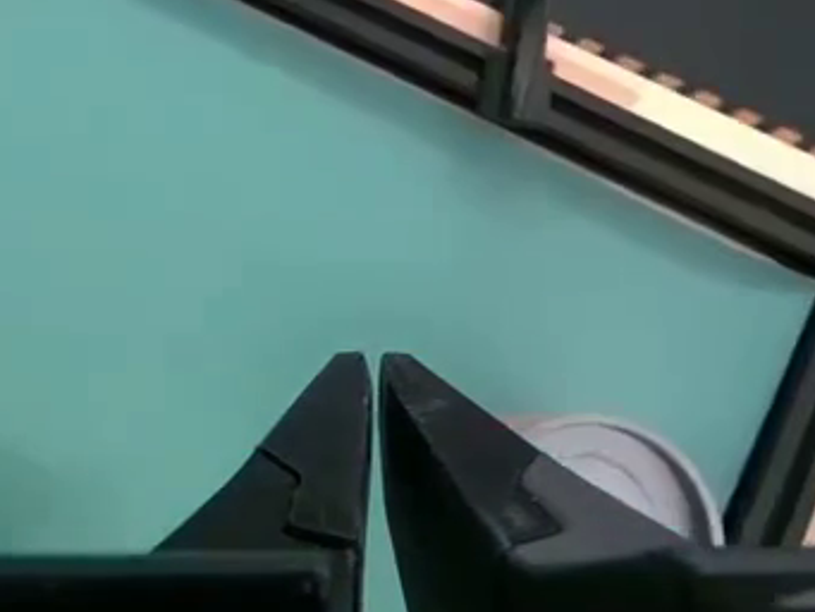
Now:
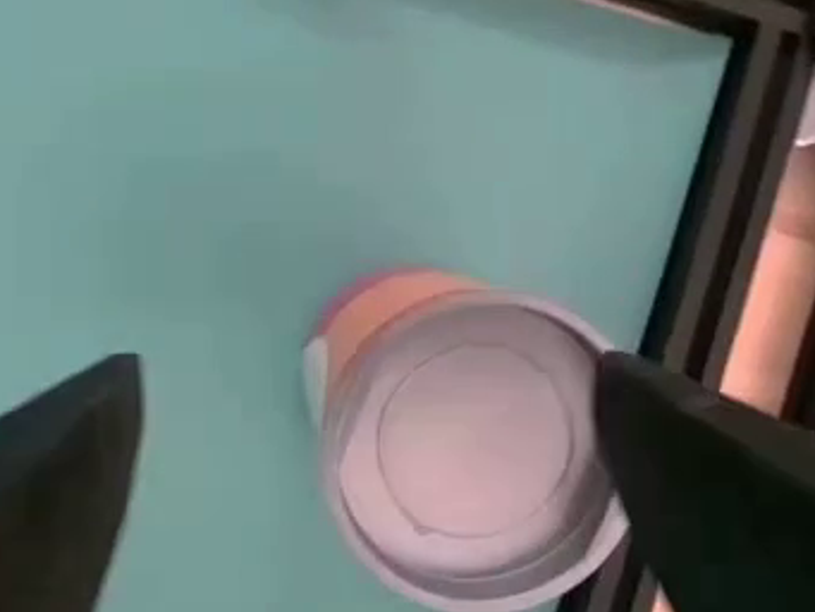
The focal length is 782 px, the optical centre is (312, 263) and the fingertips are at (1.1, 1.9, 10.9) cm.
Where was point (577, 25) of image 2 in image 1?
[694, 249]
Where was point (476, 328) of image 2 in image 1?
[600, 445]
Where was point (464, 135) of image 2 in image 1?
[592, 316]
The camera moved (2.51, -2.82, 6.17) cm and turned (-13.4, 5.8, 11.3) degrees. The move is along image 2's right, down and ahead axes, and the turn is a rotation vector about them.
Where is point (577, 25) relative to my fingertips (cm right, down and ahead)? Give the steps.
Match in image 1: (694, 249)
Lens distortion: small
Without the rotation = (694, 249) rotated by (13.4, -5.8, -11.3) degrees = (586, -1)
Shift in y = -1 - 25 = -26 px
Pixels from centre = -1 - 263 = -264 px
Depth = (focal length × move down - pixels from centre × move ahead) / shift = (782 × (-2.82) - (-264) × 6.17) / (-26) = (-2205.24 - (-1628.88)) / (-26) = -576.36 / (-26) = 22.2 cm
Right of the camera = (x - centre x) × depth / focal length = (577 - 312) × 22.2 / 782 = 7.5 cm
Down from the camera = (y - centre y) × depth / focal length = (25 - 263) × 22.2 / 782 = -6.8 cm
Offset = (right, down, depth) - fingertips = (7.5, -6.8, 22.2) - (1.1, 1.9, 10.9) = (6.4, -8.7, 11.3) cm
Between the fingers? no
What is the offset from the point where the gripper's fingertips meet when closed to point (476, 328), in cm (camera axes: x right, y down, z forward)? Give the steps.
Match in image 1: (600, 445)
Lens distortion: small
Without the rotation = (600, 445) rotated by (13.4, -5.8, -11.3) degrees = (520, 208)
Shift in y = 208 - 328 = -120 px
Pixels from centre = 208 - 263 = -55 px
Depth = (focal length × move down - pixels from centre × move ahead) / shift = (782 × (-2.82) - (-55) × 6.17) / (-120) = (-2205.24 - (-339.35)) / (-120) = -1865.89 / (-120) = 15.5 cm
Right of the camera = (x - centre x) × depth / focal length = (476 - 312) × 15.5 / 782 = 3.3 cm
Down from the camera = (y - centre y) × depth / focal length = (328 - 263) × 15.5 / 782 = 1.3 cm
Offset = (right, down, depth) - fingertips = (3.3, 1.3, 15.5) - (1.1, 1.9, 10.9) = (2.2, -0.6, 4.6) cm
Between the fingers? no
